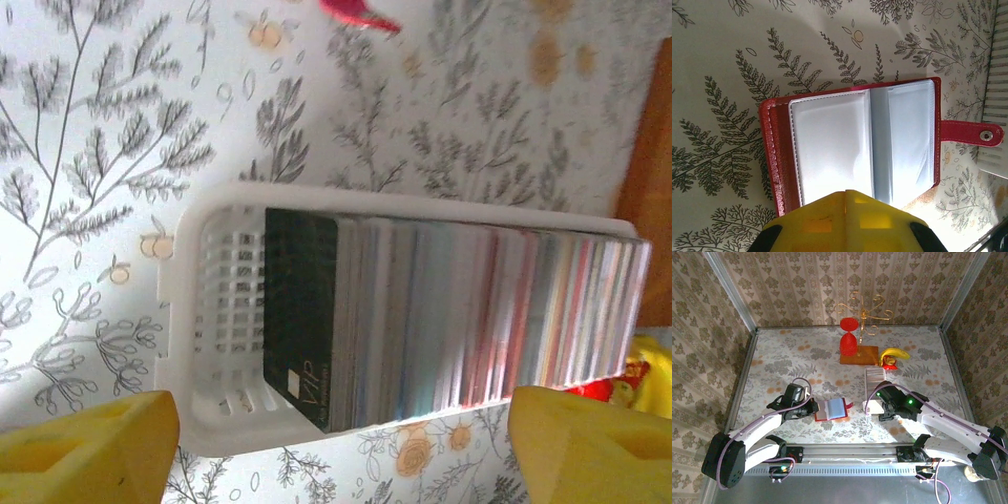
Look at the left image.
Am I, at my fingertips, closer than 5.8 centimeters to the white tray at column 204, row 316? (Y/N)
N
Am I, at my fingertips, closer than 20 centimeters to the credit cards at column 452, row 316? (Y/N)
Y
